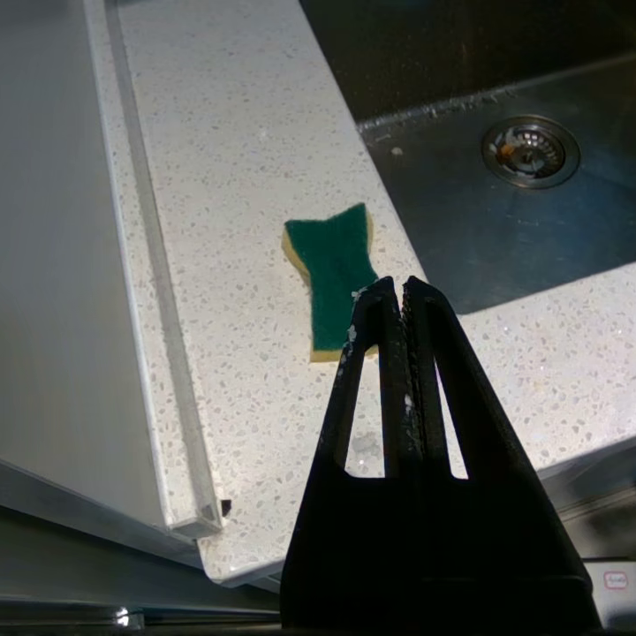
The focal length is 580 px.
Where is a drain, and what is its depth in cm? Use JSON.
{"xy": [532, 155], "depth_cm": 55.5}
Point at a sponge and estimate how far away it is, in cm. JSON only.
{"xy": [324, 244], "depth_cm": 35.7}
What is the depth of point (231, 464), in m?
0.315
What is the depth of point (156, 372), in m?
0.294
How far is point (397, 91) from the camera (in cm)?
56.5
